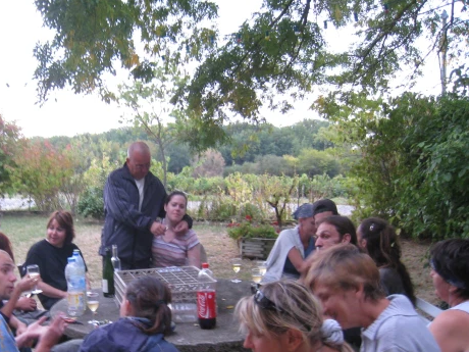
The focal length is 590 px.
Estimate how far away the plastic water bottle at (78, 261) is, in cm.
439.8
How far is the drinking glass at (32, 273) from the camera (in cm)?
407.4
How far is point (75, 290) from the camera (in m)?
3.80
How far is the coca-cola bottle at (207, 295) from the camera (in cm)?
325.4
